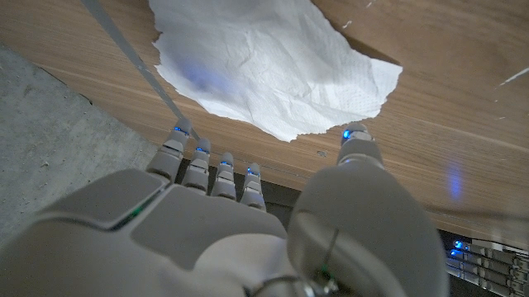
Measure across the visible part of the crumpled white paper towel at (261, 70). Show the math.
True span ≈ 24.2 cm
Endpoints: (157, 70), (402, 70)
Span in the image = 402 - 157 = 245 px
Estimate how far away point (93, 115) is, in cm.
41.6
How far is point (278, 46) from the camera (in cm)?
14.2
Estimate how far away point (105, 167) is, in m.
0.483
